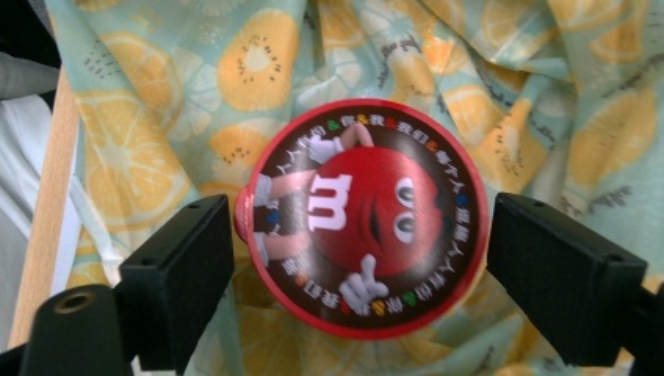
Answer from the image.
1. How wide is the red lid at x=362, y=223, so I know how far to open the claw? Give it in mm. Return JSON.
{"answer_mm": 60}
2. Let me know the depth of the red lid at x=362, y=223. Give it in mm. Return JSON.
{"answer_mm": 86}
